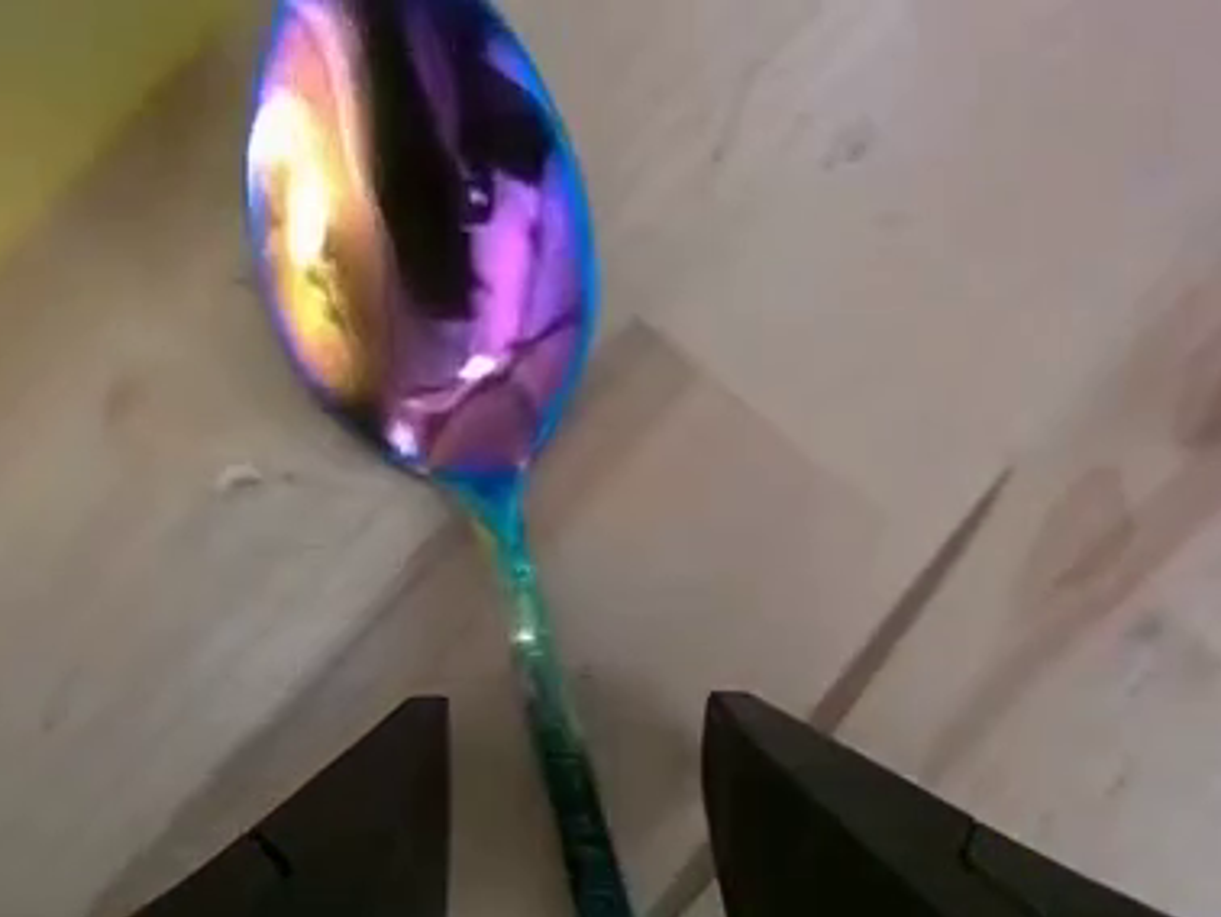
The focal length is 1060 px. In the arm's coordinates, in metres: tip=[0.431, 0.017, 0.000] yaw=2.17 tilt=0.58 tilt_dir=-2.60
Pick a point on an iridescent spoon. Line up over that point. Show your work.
Iridescent spoon: at (415, 179)
Spot straight below the gripper: (594, 757)
Error right in the picture ≈ -0.019 m
Error up in the picture ≈ 0.053 m
Picture right, in the arm's axes = (cos(yaw), sin(yaw)) = (cos(2.17), sin(2.17)) = (-0.564, 0.826)
Picture up, in the arm's axes = (-sin(yaw), cos(yaw)) = (-0.826, -0.564)
Move = error right × picture right + error up × picture up = -0.019 × (-0.564, 0.826) + 0.053 × (-0.826, -0.564) = (-0.033, -0.046) m
Goal = tip + move = (0.431, 0.017) + (-0.033, -0.046) = (0.398, -0.029) m
Distance to move = √((-0.033)² + (-0.046)²) = 0.057 m
Lined up to begin with (within 0.02 m)? 0.057 ≥ 0.02, so no
